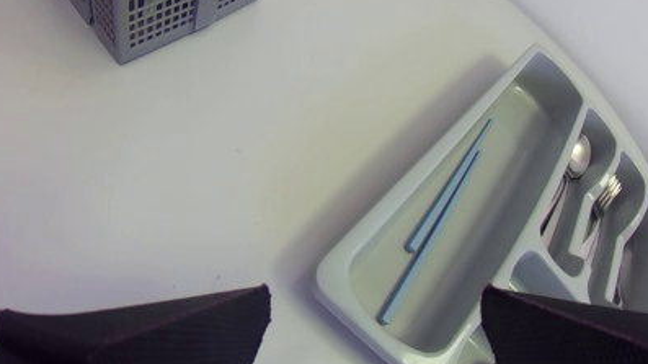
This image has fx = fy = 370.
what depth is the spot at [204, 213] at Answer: 8.2 inches
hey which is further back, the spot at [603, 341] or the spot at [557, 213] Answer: the spot at [557, 213]
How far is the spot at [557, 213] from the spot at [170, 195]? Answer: 12.7 inches
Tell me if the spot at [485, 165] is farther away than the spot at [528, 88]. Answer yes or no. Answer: no
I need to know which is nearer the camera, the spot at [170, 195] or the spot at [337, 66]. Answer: the spot at [170, 195]
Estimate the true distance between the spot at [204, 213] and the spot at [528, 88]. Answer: 14.3 inches
